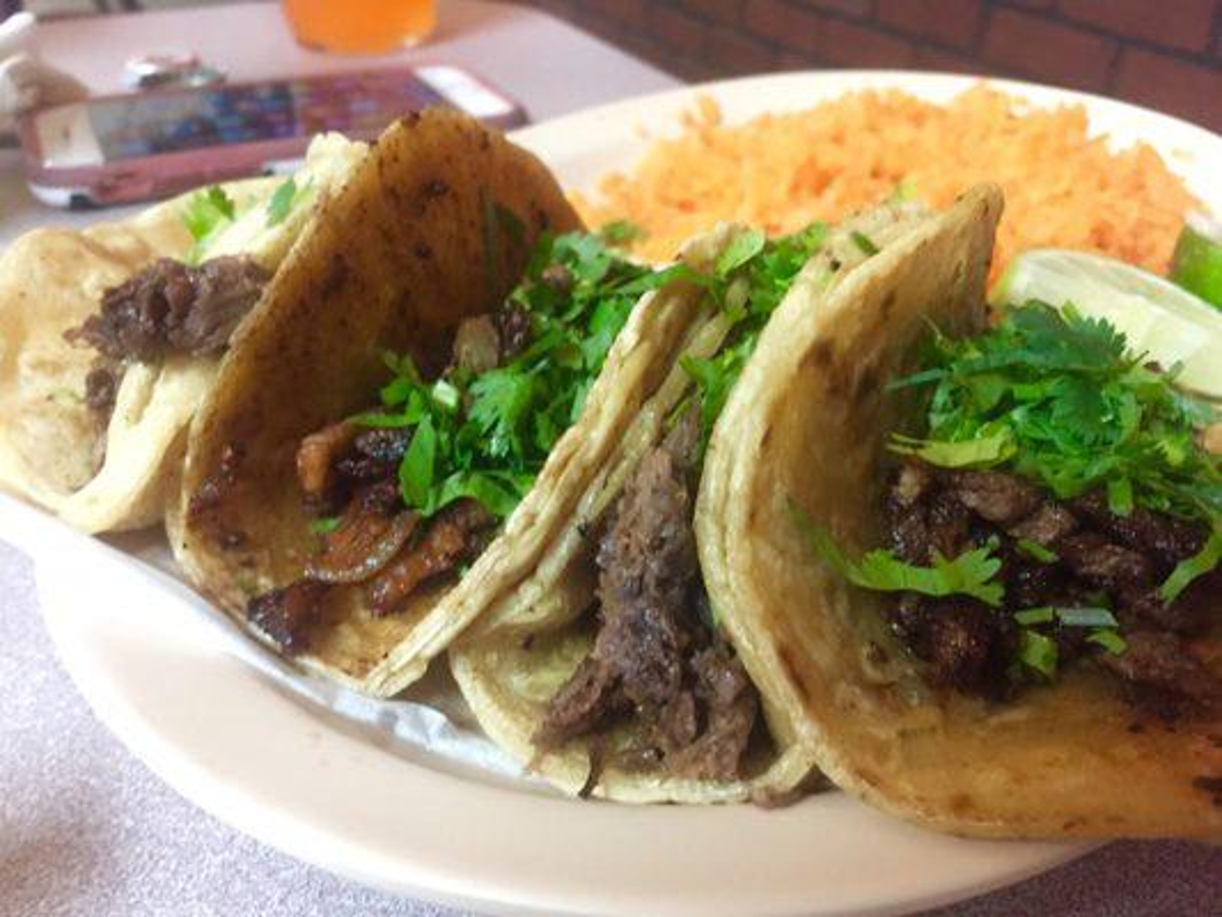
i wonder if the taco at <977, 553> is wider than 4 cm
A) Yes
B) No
A
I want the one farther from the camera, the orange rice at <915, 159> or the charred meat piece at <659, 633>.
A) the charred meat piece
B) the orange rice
B
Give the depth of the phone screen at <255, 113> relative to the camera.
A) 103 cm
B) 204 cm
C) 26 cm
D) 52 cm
D
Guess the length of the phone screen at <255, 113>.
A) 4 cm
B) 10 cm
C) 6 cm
B
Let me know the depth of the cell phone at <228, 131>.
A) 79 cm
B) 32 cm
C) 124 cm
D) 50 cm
D
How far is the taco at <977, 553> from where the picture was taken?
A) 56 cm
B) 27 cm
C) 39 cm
B
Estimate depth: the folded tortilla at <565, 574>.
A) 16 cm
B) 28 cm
B
